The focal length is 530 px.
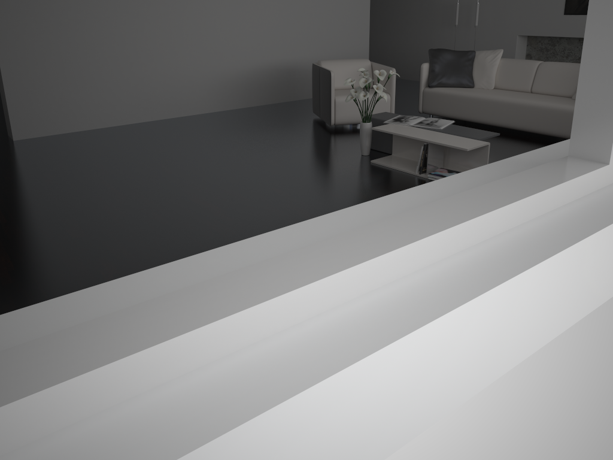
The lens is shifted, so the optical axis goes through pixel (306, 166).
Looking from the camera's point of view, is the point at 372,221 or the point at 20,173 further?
the point at 20,173

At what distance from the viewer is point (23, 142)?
5538mm

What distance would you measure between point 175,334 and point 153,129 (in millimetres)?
5663

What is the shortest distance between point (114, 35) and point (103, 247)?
367 centimetres

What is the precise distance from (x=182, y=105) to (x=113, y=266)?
4.11m

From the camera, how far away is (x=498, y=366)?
1.95 meters

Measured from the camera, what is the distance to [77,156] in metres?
5.01

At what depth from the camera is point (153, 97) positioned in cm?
646

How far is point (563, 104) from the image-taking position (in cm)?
514

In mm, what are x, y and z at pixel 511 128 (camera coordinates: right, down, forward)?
(2167, -404, 5572)

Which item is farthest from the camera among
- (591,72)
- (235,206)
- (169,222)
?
(235,206)

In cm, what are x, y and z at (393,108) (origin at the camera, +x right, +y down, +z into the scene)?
(97, -65, 594)

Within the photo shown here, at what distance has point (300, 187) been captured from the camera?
4.06 meters

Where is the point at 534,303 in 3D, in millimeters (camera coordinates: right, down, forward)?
(870, 520, 2009)

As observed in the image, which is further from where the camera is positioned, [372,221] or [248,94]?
[248,94]

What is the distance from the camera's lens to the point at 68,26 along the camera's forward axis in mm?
5706

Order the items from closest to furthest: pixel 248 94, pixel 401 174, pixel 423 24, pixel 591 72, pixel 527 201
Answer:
pixel 527 201, pixel 591 72, pixel 401 174, pixel 248 94, pixel 423 24

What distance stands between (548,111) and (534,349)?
12.0ft

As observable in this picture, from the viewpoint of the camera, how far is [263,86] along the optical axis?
24.2ft

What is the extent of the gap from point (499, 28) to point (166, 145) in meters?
5.52

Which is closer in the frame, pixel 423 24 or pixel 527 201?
pixel 527 201

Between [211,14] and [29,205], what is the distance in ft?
12.2

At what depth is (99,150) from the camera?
5.21 meters
